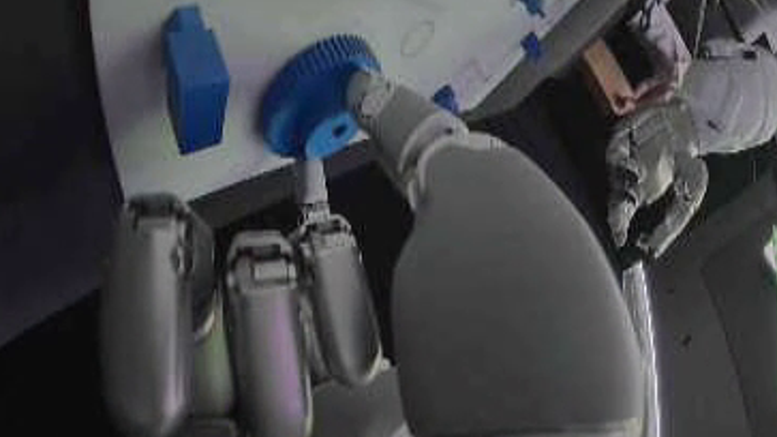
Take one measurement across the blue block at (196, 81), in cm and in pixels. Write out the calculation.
Physical span ≈ 3.3 cm
Endpoints: (186, 5), (205, 149)
Span in the image = √((205 - 186)² + (149 - 5)²) = 145 px
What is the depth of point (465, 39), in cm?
19.3
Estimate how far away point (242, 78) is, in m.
0.097
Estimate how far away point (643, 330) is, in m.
1.880
